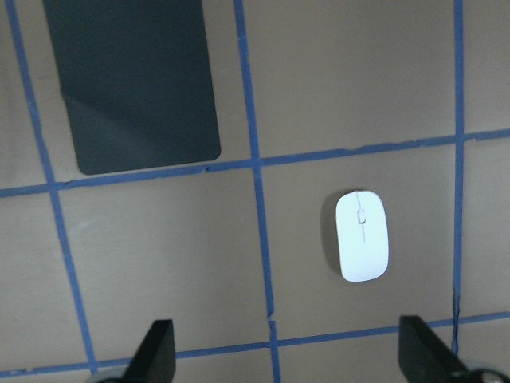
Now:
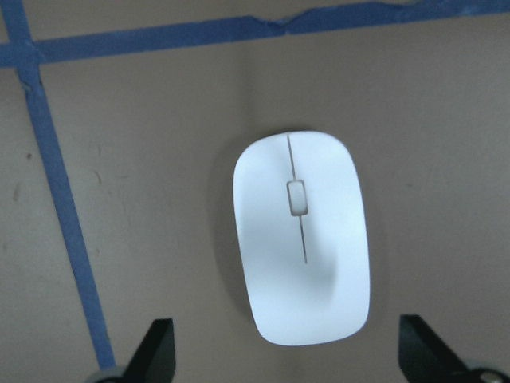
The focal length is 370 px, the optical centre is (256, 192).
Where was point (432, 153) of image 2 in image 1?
[411, 198]
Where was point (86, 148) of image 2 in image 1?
[274, 198]
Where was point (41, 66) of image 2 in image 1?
[261, 167]
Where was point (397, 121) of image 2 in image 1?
[397, 186]
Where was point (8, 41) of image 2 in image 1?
[250, 158]
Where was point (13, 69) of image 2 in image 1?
[251, 168]
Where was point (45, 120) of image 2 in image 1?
[259, 187]
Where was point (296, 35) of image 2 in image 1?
[359, 155]
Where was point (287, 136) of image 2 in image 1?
[356, 192]
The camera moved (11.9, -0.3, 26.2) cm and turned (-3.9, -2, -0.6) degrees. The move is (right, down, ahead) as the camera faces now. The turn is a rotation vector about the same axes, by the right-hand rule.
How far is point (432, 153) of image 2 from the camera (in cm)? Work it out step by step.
Match in image 1: (411, 198)
Lens distortion: small
With the camera's turn undone = (411, 198) rotated by (3.9, 2, 0.6) degrees = (427, 174)
Disparity in y = 174 - 153 = 21 px
Pixels from centre = 174 - 192 = -18 px
Depth = (focal length * move down - pixels from centre * move ahead) / disparity = (370 * (-0.3) - (-18) * 26.2) / 21 = (-111 - (-471.6)) / 21 = 360.6 / 21 = 17.2 cm
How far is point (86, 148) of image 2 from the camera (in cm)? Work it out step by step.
Match in image 1: (274, 198)
Lens distortion: small
With the camera's turn undone = (274, 198) rotated by (3.9, 2, 0.6) degrees = (287, 173)
Disparity in x = 287 - 86 = 201 px
Pixels from centre = 287 - 256 = 31 px
Depth = (focal length * move right - pixels from centre * move ahead) / disparity = (370 * 11.9 - 31 * 26.2) / 201 = (4403 - 812.2) / 201 = 3590.8 / 201 = 17.9 cm
